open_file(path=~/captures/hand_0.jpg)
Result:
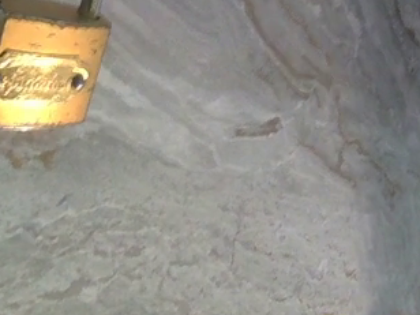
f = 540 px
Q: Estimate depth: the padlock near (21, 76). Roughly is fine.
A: 11 cm
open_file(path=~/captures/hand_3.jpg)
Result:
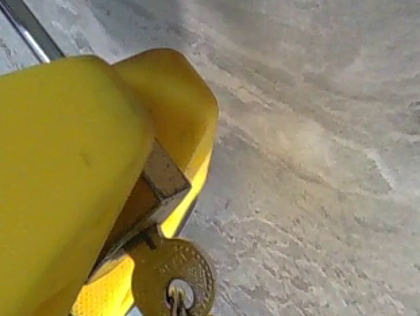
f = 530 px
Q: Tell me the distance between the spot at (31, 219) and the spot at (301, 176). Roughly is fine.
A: 6 cm
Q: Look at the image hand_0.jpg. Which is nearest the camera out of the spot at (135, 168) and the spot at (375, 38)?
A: the spot at (135, 168)
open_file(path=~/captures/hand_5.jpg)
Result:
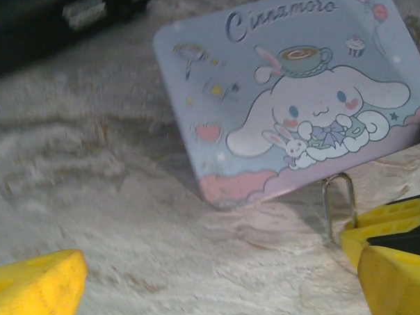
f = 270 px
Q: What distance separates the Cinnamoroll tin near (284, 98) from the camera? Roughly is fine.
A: 17 cm
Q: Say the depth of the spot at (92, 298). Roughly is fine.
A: 21 cm
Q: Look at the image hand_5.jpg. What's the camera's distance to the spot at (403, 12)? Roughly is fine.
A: 28 cm
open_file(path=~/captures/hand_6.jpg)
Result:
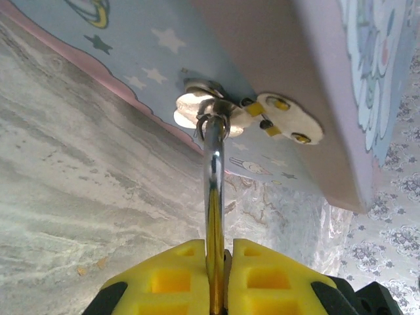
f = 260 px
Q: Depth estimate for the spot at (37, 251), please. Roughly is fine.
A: 8 cm
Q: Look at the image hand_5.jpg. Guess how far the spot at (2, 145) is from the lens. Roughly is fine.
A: 24 cm
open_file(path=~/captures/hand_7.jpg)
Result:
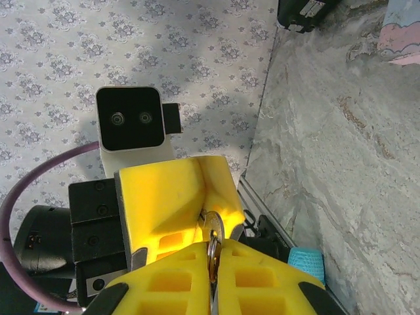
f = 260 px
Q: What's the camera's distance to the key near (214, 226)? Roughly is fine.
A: 9 cm
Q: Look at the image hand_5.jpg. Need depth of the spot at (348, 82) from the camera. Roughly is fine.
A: 18 cm
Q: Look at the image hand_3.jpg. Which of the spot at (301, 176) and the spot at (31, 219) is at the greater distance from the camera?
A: the spot at (301, 176)
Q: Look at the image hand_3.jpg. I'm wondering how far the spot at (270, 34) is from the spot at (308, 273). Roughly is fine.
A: 5 cm
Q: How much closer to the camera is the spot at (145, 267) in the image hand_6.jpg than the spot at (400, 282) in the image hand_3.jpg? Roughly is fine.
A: 2 cm
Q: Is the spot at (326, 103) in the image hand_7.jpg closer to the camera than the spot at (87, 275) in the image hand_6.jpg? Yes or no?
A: no
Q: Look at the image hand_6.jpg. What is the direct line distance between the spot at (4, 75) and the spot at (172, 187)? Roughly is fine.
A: 7 cm
